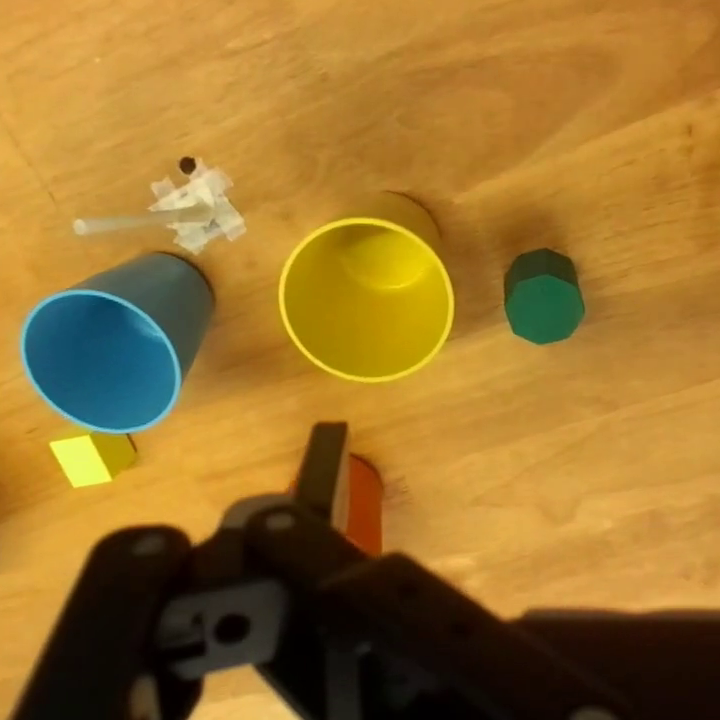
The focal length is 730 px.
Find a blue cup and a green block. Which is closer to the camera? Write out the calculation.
Blue cup: pixel (119, 342), depth ≈ 41.5 cm
Green block: pixel (544, 309), depth ≈ 36.2 cm
Depths: 36.2 < 41.5
Closer: green block
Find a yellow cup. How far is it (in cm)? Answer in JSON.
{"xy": [368, 301], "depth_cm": 39.0}
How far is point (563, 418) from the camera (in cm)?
43.4
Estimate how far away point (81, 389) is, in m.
0.379
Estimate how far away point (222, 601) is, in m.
0.111
